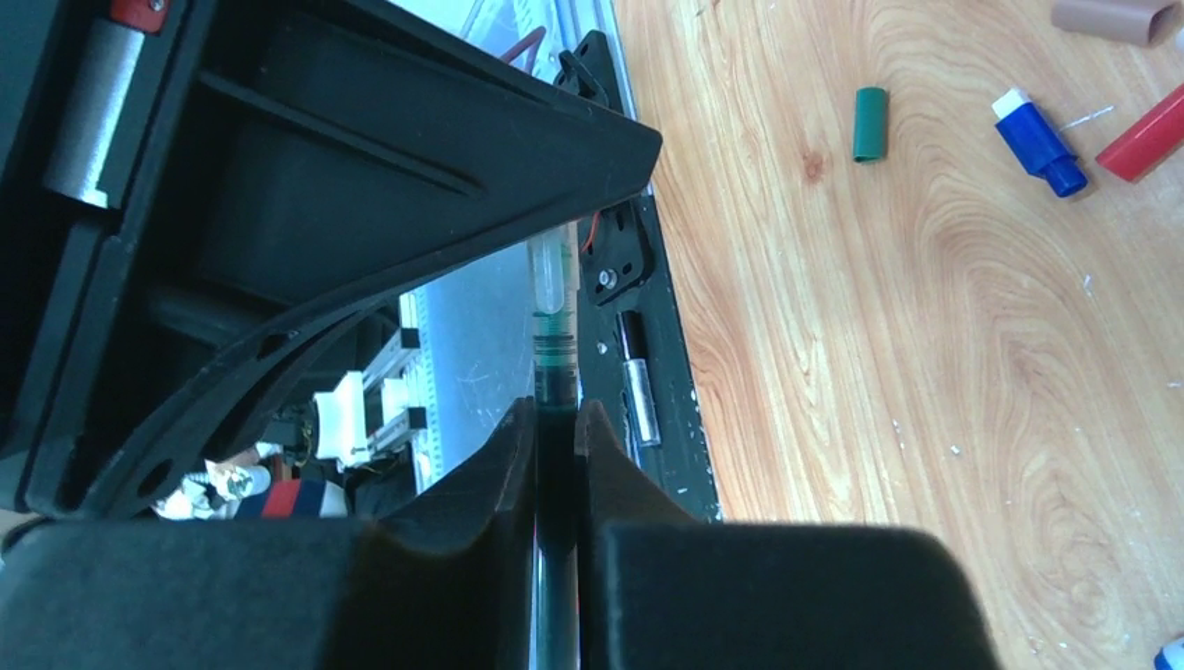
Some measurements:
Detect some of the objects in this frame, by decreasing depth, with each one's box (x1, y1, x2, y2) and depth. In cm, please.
white plastic part: [313, 371, 370, 468], 98.9 cm
black and silver pen: [617, 310, 660, 447], 39.1 cm
green pen cap: [853, 87, 888, 163], 25.8 cm
white plastic part: [993, 88, 1032, 120], 20.7 cm

